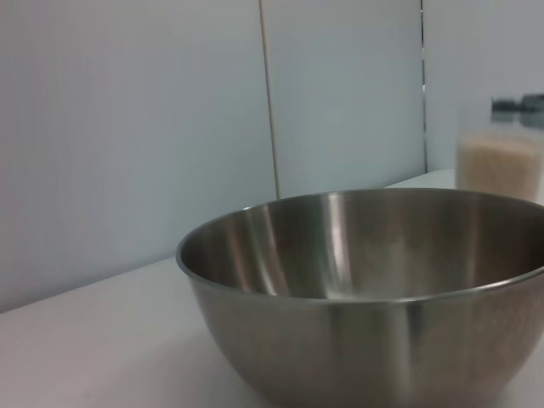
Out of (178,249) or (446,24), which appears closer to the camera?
(178,249)

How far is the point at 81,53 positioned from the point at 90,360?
0.969 ft

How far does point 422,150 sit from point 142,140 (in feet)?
1.838

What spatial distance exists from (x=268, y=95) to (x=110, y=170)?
9.28 inches

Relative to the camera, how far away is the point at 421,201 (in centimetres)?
37.8

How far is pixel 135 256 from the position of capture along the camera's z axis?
572 mm

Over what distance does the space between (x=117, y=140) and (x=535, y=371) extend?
1.392 feet

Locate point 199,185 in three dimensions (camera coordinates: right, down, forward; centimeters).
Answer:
(-8.0, -2.4, 61.6)

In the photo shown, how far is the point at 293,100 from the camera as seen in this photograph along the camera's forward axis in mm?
702

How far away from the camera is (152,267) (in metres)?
0.562

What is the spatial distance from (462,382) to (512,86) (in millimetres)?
703

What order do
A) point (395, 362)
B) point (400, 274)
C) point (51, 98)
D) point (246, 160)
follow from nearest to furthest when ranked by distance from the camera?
point (395, 362) < point (400, 274) < point (51, 98) < point (246, 160)

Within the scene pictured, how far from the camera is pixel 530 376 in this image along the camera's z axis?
29.7 cm

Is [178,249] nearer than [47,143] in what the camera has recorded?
Yes

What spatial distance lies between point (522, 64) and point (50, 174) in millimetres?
682

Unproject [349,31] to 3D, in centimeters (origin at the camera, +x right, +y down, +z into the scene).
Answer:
(12.2, -25.5, 76.2)

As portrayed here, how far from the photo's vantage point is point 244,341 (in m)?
0.240

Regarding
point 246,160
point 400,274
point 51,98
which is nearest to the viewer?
point 400,274

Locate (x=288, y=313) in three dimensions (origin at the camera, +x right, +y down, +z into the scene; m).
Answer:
(0.009, 0.045, 0.216)

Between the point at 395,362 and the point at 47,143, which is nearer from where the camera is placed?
the point at 395,362

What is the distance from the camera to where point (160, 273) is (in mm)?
540

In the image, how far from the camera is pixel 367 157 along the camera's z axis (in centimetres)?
83.0

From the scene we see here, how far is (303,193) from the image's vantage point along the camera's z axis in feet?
2.423
